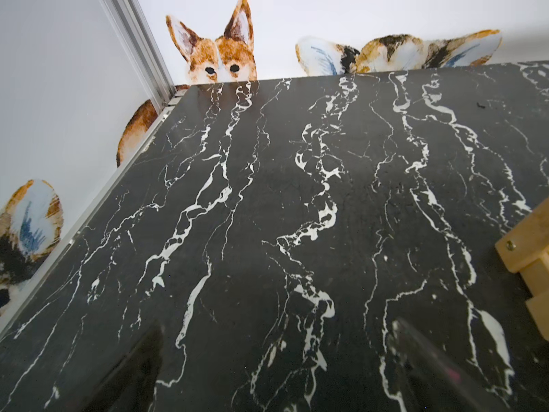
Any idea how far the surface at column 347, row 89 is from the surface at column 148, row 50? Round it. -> Straight line: 34 cm.
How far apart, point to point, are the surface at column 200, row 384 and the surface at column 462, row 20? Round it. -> Around 49 cm.
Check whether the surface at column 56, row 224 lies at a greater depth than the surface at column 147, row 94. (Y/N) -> N
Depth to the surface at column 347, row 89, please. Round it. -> It's roughly 33 cm from the lens.
